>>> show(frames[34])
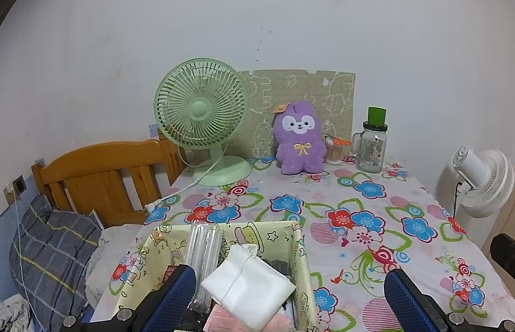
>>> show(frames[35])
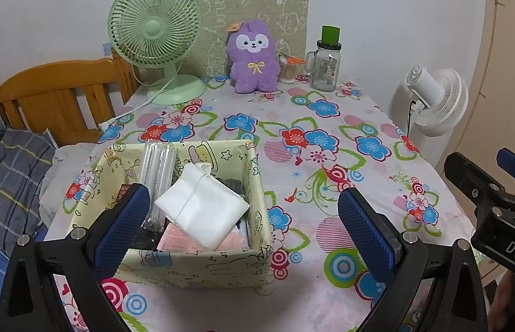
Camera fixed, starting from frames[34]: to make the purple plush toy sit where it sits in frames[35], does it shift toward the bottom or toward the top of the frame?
toward the top
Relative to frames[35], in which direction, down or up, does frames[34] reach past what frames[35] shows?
up
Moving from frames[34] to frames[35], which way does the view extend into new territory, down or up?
down
